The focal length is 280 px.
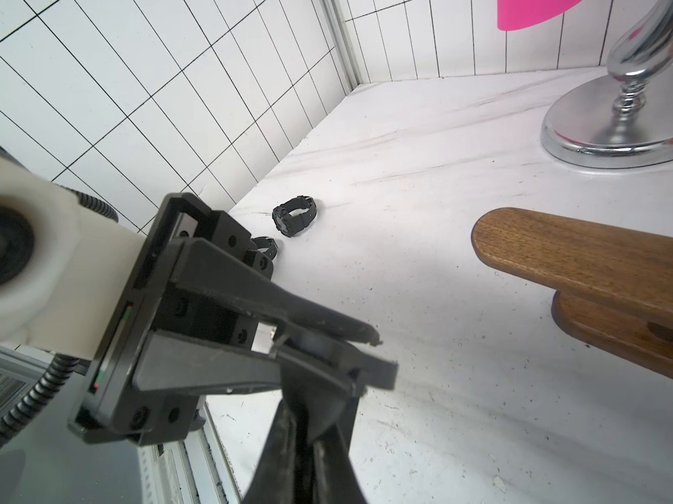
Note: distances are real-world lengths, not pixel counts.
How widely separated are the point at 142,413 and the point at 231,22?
2.394 feet

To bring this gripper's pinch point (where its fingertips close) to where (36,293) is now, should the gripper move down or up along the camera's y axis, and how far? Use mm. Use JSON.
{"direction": "up", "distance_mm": 41}

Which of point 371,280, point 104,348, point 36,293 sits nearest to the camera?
point 36,293

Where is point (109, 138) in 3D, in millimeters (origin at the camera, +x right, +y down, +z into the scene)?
(-455, -212, 515)

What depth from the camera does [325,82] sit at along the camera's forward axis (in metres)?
0.79

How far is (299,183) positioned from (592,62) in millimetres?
504

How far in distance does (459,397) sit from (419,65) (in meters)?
0.67

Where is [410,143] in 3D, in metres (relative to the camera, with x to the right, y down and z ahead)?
(0.130, -0.184, 0.532)

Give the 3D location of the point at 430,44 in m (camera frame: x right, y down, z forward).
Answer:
(0.194, -0.412, 0.628)

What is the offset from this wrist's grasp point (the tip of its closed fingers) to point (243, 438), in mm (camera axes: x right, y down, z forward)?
(-98, 151, 222)

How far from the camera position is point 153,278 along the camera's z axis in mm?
116

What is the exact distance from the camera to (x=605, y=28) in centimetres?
45.1

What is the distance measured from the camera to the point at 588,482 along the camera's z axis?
214mm

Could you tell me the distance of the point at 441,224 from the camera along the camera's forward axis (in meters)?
0.40

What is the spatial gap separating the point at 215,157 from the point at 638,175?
2.311 ft

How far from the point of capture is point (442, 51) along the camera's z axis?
622 millimetres

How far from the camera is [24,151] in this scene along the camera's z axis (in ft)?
1.45

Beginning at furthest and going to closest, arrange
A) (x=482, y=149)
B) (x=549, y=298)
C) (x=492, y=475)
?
(x=482, y=149)
(x=549, y=298)
(x=492, y=475)

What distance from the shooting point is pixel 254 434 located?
1.030 feet

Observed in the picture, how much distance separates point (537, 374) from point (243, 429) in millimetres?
301

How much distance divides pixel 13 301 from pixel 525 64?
2.325 ft

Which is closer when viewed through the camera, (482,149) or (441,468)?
(441,468)

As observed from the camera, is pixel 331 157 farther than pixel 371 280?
Yes

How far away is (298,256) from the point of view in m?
0.47

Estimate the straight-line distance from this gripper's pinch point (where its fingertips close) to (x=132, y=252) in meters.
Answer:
0.10

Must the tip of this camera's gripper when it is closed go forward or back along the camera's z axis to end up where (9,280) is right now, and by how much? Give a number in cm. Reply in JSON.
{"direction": "back", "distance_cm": 3.7}

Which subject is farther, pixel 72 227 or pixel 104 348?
pixel 104 348
